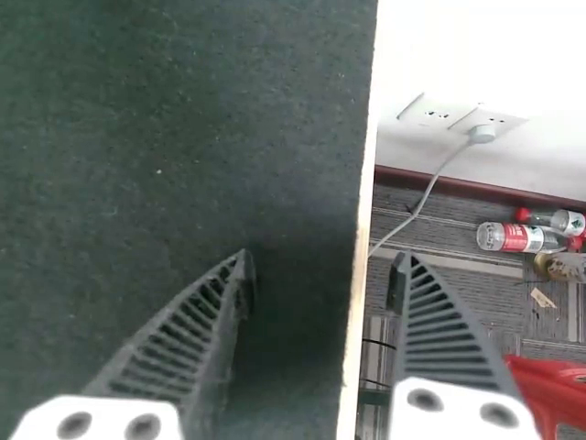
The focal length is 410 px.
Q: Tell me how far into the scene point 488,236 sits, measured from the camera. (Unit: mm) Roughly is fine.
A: roughly 1255 millimeters
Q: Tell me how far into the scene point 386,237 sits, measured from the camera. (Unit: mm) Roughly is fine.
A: roughly 1232 millimeters
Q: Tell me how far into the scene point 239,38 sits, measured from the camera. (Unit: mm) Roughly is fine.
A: roughly 157 millimeters
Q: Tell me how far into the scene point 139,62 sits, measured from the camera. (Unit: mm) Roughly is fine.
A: roughly 152 millimeters
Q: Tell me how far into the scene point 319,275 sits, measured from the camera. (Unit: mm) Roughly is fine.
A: roughly 149 millimeters
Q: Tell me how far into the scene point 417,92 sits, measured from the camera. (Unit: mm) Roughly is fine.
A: roughly 837 millimeters
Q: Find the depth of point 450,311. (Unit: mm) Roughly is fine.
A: roughly 98 millimeters
